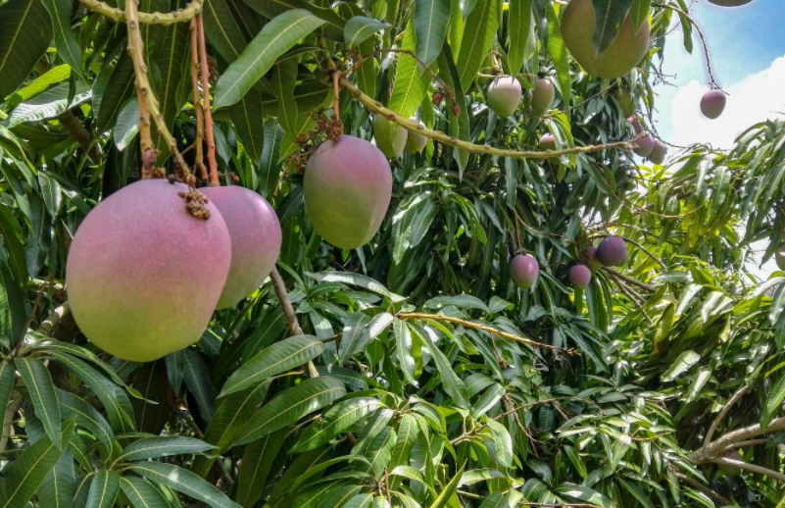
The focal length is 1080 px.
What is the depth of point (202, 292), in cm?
74.5
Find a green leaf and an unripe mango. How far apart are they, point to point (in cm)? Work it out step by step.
Green leaf: pixel (263, 54), depth ≈ 84.2 cm
Unripe mango: pixel (146, 272), depth ≈ 71.9 cm
Offset in the image plane ≈ 17.9 cm
Depth offset = 84.2 - 71.9 = 12.3 cm
Straight-line distance = sqrt(offset in the image plane^2 + depth offset^2) = sqrt(17.9^2 + 12.3^2) = 21.7 cm
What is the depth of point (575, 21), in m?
0.99
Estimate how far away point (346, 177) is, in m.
0.99
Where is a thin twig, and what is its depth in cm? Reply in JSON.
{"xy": [467, 145], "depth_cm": 87.4}
